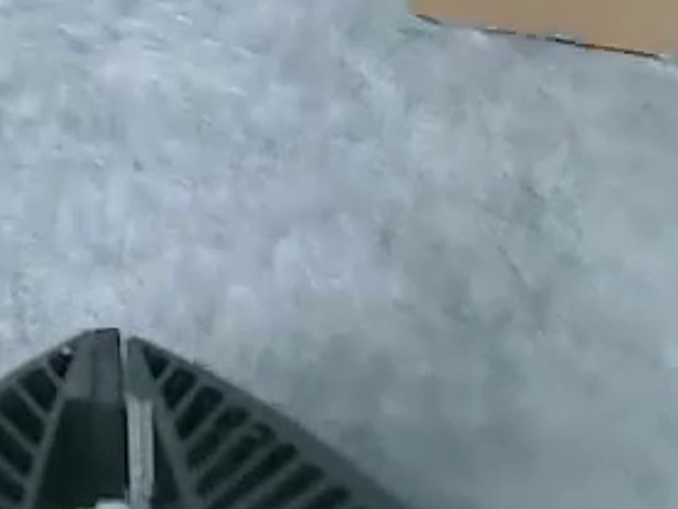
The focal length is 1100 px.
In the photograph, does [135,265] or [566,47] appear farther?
[566,47]

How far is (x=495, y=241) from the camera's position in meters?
0.25

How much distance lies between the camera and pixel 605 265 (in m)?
0.26

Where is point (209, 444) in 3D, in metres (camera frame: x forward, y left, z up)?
(0.110, 0.013, -0.019)

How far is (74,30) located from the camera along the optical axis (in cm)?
25.2

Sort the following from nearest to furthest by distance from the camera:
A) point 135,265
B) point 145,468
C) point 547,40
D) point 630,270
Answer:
point 145,468 < point 135,265 < point 630,270 < point 547,40

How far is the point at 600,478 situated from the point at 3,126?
0.473 ft

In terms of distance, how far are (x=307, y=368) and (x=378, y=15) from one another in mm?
97

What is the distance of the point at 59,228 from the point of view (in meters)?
0.23

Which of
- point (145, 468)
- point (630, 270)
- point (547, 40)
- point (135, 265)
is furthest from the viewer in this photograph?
point (547, 40)

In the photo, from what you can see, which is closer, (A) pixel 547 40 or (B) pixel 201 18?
(B) pixel 201 18

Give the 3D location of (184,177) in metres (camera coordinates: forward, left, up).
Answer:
(0.241, 0.034, 0.017)

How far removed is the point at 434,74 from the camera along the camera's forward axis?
272 mm

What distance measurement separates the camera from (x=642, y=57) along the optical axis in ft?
0.95

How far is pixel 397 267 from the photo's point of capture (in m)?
0.24

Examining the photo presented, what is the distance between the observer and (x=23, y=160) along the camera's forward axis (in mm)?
233

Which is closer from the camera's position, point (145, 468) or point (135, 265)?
point (145, 468)

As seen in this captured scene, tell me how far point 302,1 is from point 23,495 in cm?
19.5

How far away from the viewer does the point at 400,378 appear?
23.2cm

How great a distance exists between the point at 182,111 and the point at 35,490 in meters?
0.16

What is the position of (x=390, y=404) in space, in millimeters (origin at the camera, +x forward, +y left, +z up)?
(229, -10, -30)

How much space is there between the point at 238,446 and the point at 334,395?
120 mm
